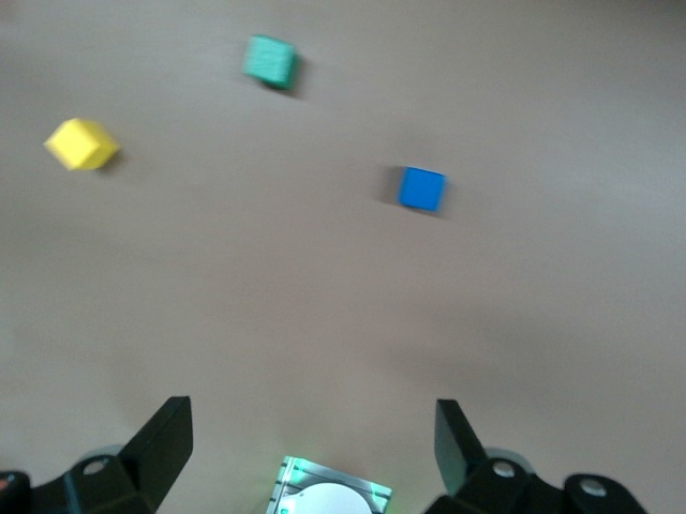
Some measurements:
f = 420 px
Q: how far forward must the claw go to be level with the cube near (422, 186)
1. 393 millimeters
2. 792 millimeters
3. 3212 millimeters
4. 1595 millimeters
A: 1. 393 millimeters
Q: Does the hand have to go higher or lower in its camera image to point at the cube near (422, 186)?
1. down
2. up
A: 2. up
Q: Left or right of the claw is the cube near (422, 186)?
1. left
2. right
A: 2. right
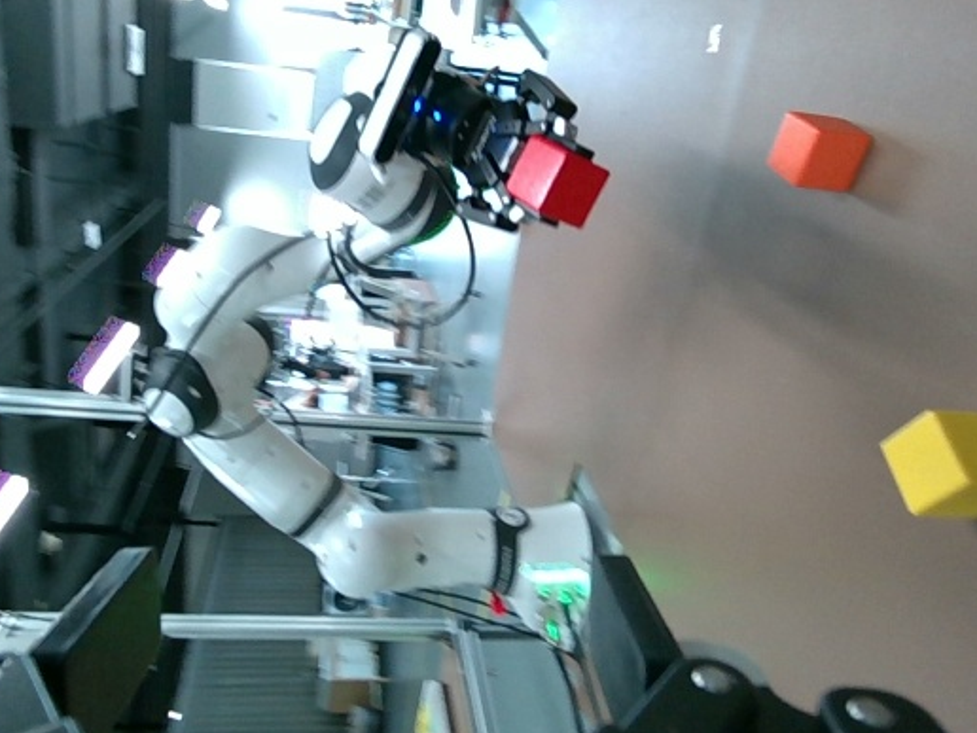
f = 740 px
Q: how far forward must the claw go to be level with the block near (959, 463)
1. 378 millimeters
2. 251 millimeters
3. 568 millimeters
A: 2. 251 millimeters
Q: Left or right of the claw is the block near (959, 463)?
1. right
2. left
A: 1. right
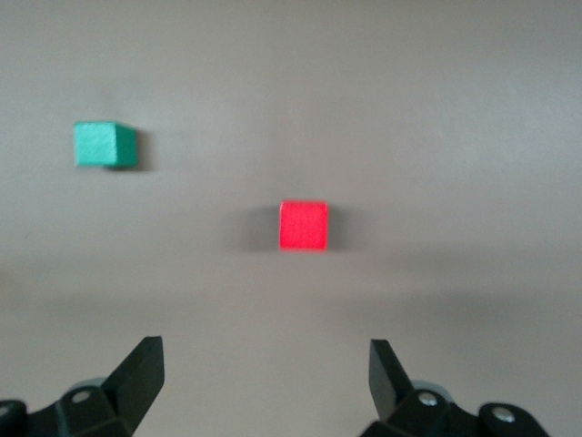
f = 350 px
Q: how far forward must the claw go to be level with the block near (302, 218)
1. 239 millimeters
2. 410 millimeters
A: 1. 239 millimeters
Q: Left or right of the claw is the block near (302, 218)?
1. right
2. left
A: 1. right
